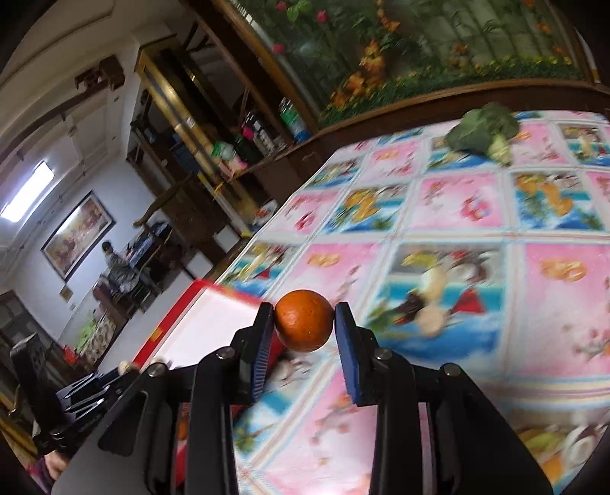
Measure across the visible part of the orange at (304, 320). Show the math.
True size ≈ 3.3 cm
Edge pixels: (304, 289), (304, 352)
Size in pixels = 352 - 289 = 63 px
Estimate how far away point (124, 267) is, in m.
2.993
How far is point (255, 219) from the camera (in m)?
2.018
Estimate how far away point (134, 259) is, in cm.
299.0
